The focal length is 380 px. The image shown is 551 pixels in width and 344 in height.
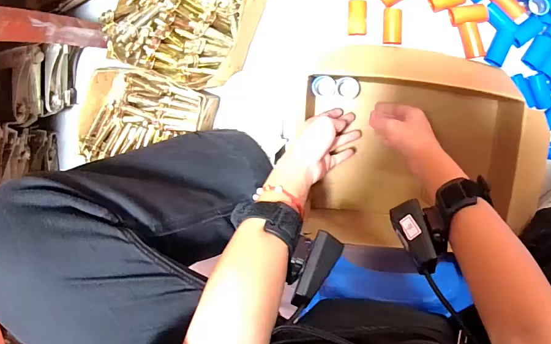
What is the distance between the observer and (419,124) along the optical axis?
15.29 inches

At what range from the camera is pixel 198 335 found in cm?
22.3

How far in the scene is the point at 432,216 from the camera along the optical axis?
0.327 m

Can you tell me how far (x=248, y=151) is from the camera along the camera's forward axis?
1.505 feet

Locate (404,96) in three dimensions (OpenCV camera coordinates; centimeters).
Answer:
(19.4, -12.3, 55.9)

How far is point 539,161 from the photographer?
0.428 meters

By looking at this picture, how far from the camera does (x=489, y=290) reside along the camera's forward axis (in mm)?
242

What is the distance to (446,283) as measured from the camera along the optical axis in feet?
1.079

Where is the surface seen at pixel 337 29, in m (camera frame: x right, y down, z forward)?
(0.075, -0.199, 0.491)

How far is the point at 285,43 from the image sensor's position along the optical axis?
517 mm

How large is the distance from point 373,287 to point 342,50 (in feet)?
1.037

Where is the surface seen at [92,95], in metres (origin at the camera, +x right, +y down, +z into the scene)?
(-0.294, -0.131, 0.542)

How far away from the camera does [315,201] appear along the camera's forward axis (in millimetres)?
581
